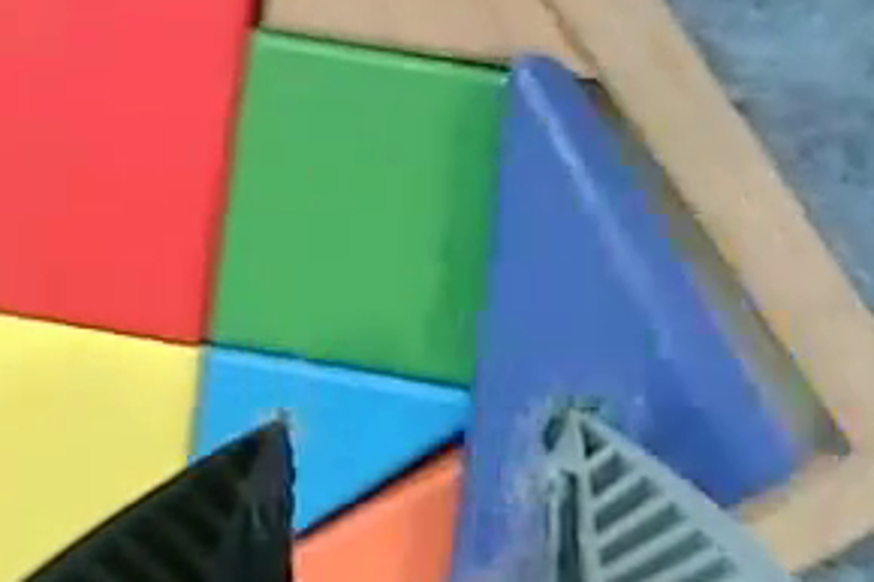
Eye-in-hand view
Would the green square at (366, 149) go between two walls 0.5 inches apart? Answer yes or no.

no

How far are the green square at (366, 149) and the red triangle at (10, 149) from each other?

about 1.5 inches

